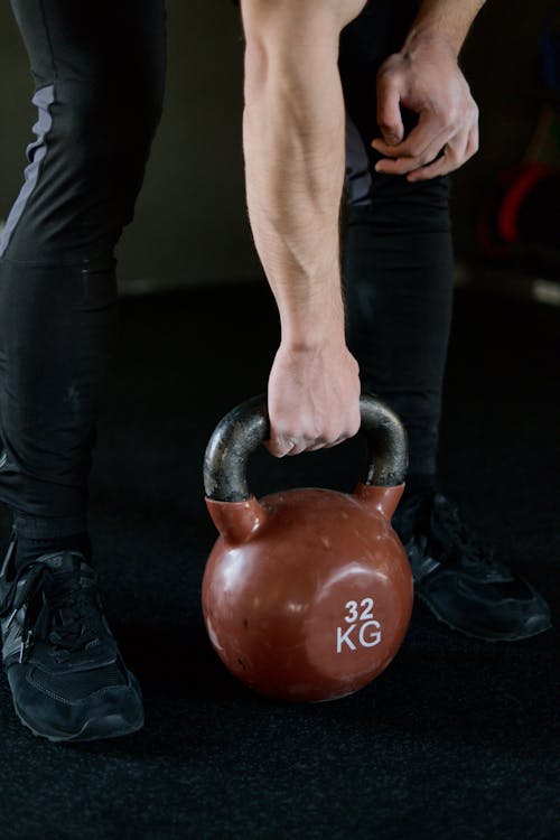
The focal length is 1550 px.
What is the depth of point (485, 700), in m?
1.514
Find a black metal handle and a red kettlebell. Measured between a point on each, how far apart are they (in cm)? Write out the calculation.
Black metal handle: pixel (258, 430), depth ≈ 143.6 cm
Red kettlebell: pixel (306, 566), depth ≈ 141.5 cm
Gap across the image ≈ 13.1 cm
Depth gap = 143.6 − 141.5 = 2.1 cm
Distance = √(gap across the image² + depth gap²) = √(13.1² + 2.1²) = 13.3 cm
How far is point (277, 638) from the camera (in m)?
1.417
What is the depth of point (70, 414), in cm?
154.5
